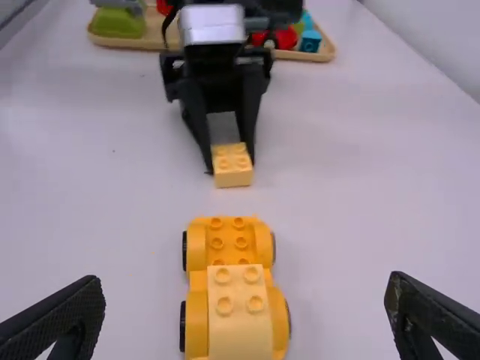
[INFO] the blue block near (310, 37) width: 0.03m.
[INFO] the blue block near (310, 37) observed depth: 0.44m.
